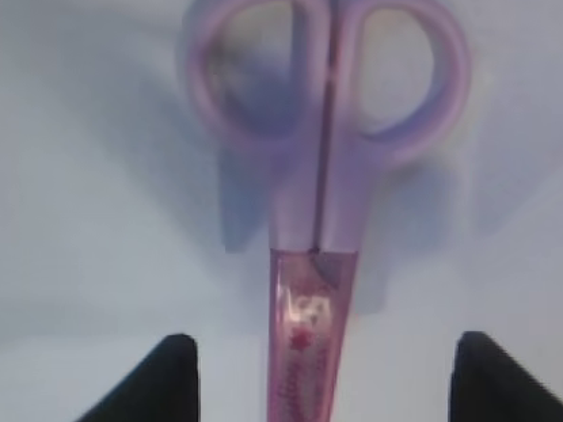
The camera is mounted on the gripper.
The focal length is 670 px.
<question>I need to know: is the surface at (536, 10) nearer the camera than the surface at (141, 330) is? Answer in JSON.</question>
<answer>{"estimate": true}</answer>
<question>Give me the range from the camera to the surface at (289, 276). (Unit: centimeters) Answer in JSON.</question>
<answer>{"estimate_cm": 14.5}</answer>
<question>how far apart the surface at (141, 330) and the surface at (517, 318)
(Unit: centimeters) Answer in JSON.</question>
<answer>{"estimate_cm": 8.7}</answer>
<question>What is the distance between the camera and the surface at (312, 71) (centimeters)? Answer in JSON.</question>
<answer>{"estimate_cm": 12.8}</answer>
<question>in the picture how much farther away the surface at (517, 318) is than the surface at (353, 31)
(Unit: centimeters) Answer in JSON.</question>
<answer>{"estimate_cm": 2.8}</answer>
<question>How far is the surface at (289, 276) from the surface at (130, 209) (centimeters)? Answer in JSON.</question>
<answer>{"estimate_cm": 3.7}</answer>
<question>How far from the camera would you say the surface at (130, 209) is (centimeters)? Answer in JSON.</question>
<answer>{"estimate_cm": 14.2}</answer>
